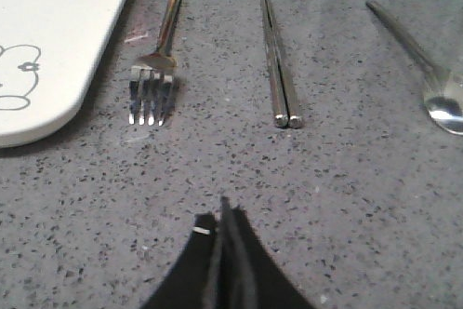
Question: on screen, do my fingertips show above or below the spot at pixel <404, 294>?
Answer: Above

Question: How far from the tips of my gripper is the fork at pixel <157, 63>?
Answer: About 15.2 cm

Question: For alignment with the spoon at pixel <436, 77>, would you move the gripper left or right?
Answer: Right

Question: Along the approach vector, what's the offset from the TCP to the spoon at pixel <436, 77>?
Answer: About 17.8 cm

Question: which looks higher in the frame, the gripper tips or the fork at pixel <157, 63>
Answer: The fork at pixel <157, 63>

